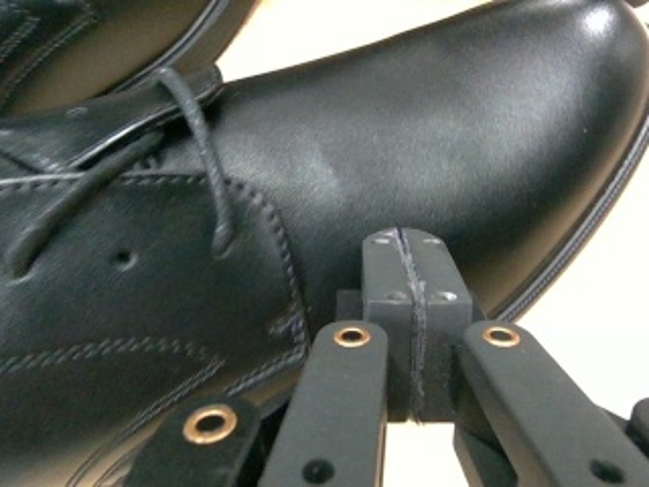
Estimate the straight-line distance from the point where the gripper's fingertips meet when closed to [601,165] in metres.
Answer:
0.066

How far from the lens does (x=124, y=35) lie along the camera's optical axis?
20.8 cm

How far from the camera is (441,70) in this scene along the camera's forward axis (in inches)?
4.33

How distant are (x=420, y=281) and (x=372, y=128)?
3.9 centimetres

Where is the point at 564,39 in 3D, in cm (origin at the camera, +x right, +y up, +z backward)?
(6.6, 5.6, -11.5)

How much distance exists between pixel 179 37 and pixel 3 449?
0.185 meters

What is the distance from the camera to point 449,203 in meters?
0.103

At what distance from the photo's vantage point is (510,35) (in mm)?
114

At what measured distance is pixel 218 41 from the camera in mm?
229

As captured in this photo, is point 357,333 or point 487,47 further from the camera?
point 487,47

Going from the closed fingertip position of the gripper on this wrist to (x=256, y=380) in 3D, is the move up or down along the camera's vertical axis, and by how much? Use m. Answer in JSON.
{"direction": "down", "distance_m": 0.026}

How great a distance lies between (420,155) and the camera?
0.101m

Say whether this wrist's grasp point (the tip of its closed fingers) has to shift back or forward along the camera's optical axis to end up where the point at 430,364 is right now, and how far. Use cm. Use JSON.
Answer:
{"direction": "back", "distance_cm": 3.2}

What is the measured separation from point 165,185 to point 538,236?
0.096 metres

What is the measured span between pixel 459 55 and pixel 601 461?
9.9cm

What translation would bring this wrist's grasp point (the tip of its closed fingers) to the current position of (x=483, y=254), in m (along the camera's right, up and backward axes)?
(0.022, 0.004, 0.000)

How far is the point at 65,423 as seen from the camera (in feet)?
0.393

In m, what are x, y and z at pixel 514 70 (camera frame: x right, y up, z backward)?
(0.049, 0.045, -0.110)

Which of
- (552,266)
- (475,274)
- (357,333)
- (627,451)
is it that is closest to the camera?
(627,451)

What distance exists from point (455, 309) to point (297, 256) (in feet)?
0.120

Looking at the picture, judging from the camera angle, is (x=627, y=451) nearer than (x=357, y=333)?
Yes

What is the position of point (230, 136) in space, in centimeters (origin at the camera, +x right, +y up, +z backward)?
(-2.0, 2.3, -9.5)

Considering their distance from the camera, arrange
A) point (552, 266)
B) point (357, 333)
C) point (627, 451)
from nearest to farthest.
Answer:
point (627, 451)
point (357, 333)
point (552, 266)

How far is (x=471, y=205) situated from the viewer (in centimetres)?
10.5

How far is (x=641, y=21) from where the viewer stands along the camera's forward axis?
125 mm

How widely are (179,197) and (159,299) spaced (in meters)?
0.021
